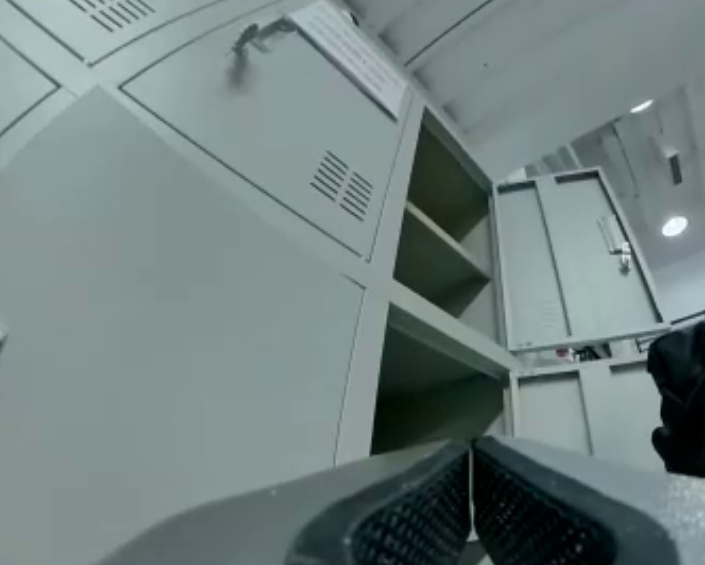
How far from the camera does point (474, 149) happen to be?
1.559 m

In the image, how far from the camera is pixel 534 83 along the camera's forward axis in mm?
1293

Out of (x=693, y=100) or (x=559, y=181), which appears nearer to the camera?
(x=559, y=181)

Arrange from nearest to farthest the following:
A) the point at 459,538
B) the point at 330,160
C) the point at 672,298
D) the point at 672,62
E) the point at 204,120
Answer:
the point at 459,538, the point at 204,120, the point at 330,160, the point at 672,62, the point at 672,298

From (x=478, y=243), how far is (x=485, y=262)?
6.8cm

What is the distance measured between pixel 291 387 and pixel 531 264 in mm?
490

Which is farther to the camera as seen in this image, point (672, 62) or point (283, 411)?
point (672, 62)

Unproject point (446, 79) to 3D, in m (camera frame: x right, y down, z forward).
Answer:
(0.428, -1.067, 1.461)

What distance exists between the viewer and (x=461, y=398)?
49.7cm

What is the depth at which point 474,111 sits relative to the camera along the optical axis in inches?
60.60

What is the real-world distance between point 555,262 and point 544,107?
126.7cm

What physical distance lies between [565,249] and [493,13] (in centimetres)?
136.6

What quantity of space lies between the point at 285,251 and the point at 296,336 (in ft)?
0.229

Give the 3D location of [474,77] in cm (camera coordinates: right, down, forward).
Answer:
(56.0, -107.1, 140.0)

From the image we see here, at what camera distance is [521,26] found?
112.1 cm

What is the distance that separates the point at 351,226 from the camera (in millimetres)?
332

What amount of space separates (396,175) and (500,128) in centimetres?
144.4

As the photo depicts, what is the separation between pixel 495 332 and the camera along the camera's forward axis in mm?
519

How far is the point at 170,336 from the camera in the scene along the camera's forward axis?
19.5 cm

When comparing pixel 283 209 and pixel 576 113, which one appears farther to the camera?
pixel 576 113

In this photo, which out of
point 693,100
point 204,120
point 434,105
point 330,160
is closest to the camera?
point 204,120

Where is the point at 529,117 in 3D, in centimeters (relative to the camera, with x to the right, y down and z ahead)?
(83.8, -85.3, 133.1)

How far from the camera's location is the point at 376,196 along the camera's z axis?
1.236 ft
